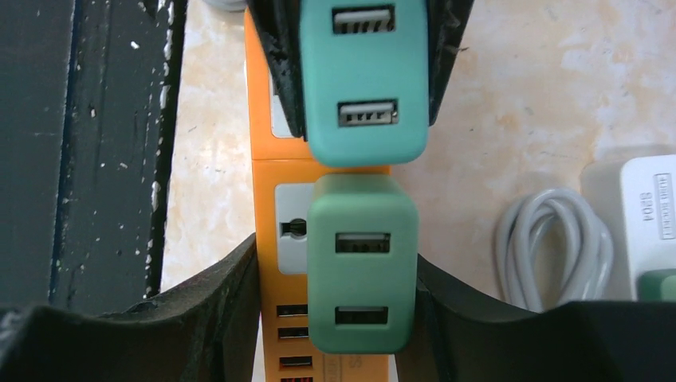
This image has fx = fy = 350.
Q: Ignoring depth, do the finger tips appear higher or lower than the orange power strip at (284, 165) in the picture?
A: lower
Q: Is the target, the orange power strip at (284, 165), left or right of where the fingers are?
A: left
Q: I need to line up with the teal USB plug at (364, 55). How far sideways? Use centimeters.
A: right 0.9
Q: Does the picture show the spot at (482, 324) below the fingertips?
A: yes
